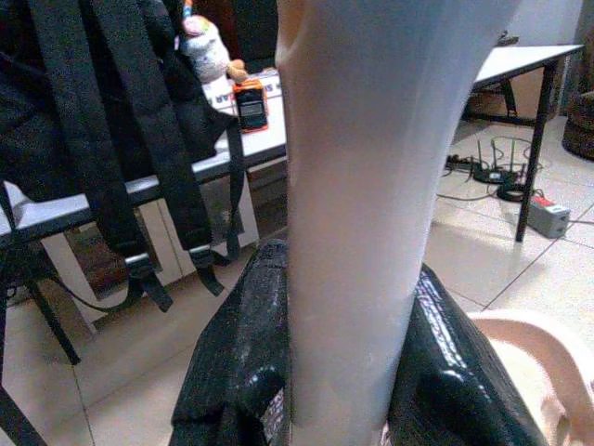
The depth of the spot at x=181, y=82 minus the depth of the spot at x=65, y=30 comes out to 165 mm.
Of the spot at x=70, y=65 and the spot at x=511, y=276, the one farther from the camera is the spot at x=511, y=276.
The distance between the lens and the spot at x=543, y=124 is 1086 mm.
The spot at x=533, y=238 has a depth from the camera of 1280 mm.
Judging by eye, the spot at x=431, y=273 is 68 mm from the camera.
The actual distance between the spot at x=65, y=30 and the spot at x=511, y=276 is close to 1223 mm.
